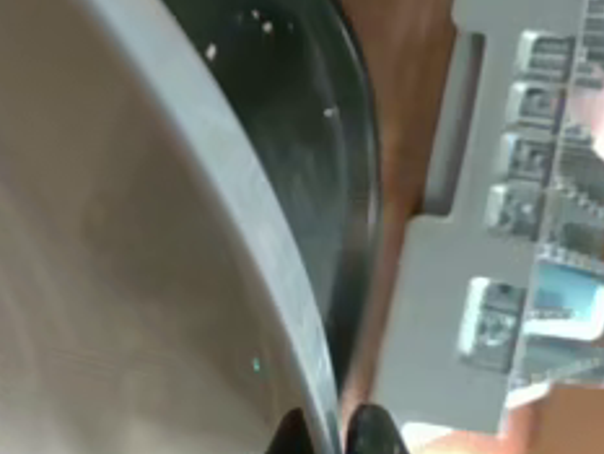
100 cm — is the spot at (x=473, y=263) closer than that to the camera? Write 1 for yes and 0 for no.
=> 1
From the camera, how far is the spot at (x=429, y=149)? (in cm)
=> about 65.4 cm
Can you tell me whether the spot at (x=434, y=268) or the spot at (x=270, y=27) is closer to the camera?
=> the spot at (x=270, y=27)
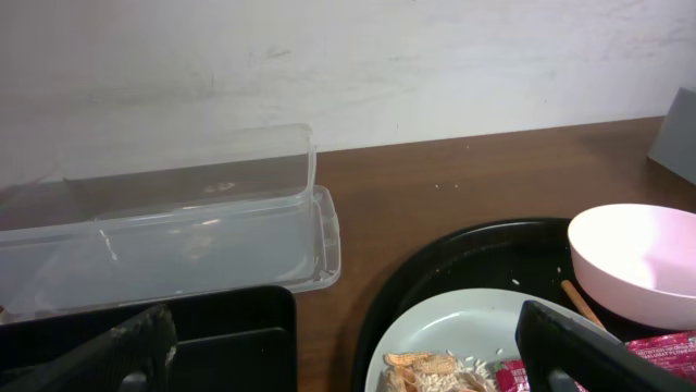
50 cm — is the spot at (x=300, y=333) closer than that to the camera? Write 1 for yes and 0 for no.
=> 1
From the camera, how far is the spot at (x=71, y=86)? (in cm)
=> about 53.4 cm
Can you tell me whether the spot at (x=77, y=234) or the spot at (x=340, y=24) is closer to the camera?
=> the spot at (x=77, y=234)
